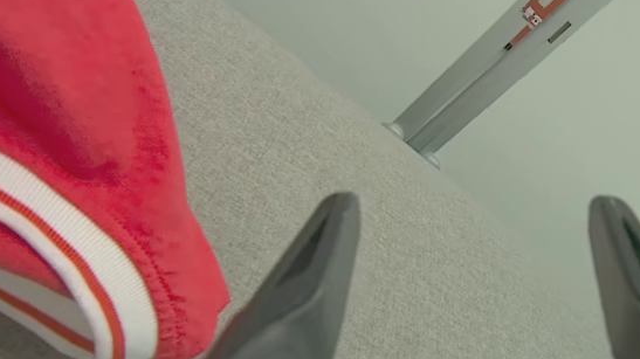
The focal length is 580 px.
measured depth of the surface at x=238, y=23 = 44 cm
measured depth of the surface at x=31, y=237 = 16 cm
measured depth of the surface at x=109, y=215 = 18 cm
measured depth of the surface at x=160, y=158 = 19 cm
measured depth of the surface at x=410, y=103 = 77 cm
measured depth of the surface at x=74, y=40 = 17 cm
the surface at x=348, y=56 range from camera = 75 cm
